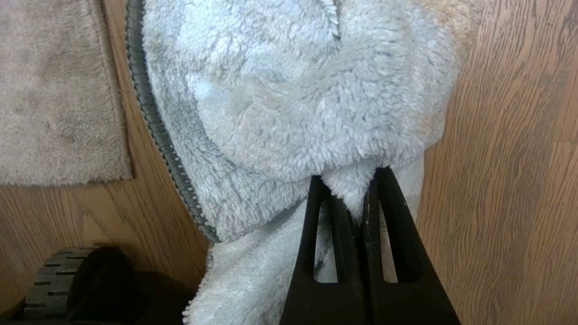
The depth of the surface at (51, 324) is 0.39 m.
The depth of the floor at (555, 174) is 0.43 m.
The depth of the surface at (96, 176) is 0.50 m.
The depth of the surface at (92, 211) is 0.53 m.
